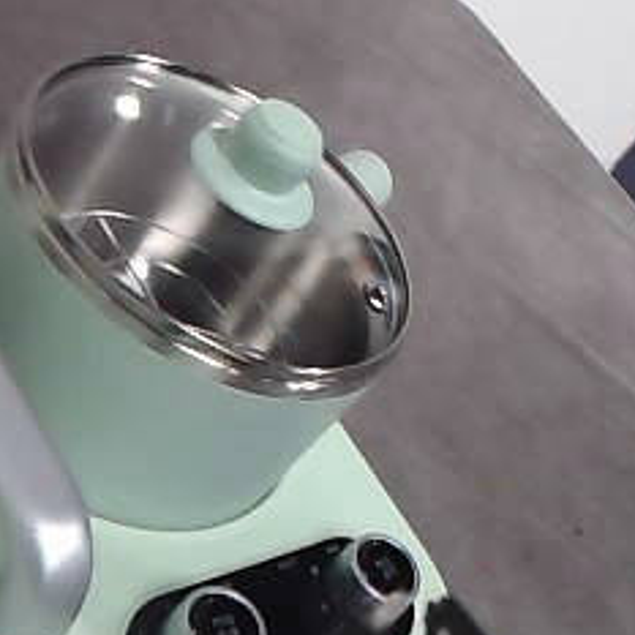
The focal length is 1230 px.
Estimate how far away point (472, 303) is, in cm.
79.4
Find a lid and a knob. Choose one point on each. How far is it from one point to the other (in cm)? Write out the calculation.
Lid: at (189, 200), depth ~ 42.9 cm
Knob: at (213, 630), depth ~ 40.4 cm
Difference across the image ~ 14.4 cm
Depth difference = 42.9 - 40.4 = 2.5 cm
Straight-line distance = sqrt(difference across the image**2 + depth difference**2) = sqrt(14.4**2 + 2.5**2) = 14.6 cm
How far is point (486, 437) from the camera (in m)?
0.705
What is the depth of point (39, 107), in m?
0.422
